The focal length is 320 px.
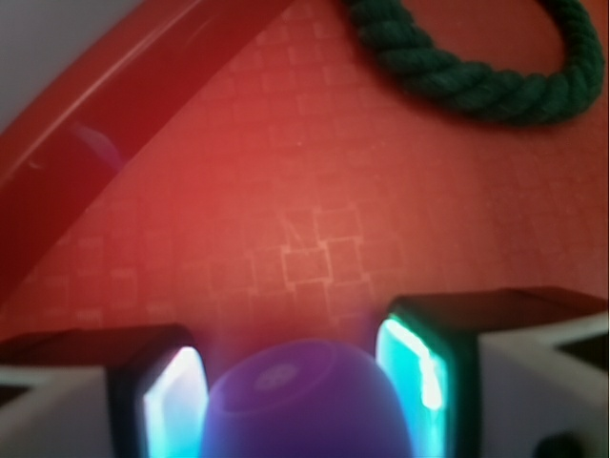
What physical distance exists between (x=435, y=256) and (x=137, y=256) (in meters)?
0.067

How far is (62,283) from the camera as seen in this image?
0.069m

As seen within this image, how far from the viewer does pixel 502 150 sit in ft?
0.250

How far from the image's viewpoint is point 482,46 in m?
0.084

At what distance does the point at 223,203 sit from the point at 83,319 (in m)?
0.040

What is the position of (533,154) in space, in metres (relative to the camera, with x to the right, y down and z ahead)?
(0.062, -0.020, 0.076)

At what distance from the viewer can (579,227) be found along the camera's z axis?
7.2 centimetres

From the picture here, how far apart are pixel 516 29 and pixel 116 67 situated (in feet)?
0.365

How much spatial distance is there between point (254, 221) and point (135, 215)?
0.028 meters

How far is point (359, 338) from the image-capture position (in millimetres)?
66

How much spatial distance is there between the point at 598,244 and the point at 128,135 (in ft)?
0.389

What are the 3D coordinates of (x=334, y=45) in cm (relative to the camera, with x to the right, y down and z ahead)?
(1.2, -5.1, 8.3)

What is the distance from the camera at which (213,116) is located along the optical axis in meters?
0.078

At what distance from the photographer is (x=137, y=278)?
0.227ft

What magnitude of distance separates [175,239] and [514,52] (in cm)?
10.6

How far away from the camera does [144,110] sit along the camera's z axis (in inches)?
2.91

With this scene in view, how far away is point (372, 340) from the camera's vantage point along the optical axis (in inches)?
2.60

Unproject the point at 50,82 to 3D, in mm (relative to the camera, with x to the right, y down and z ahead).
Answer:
(-54, -34, 66)
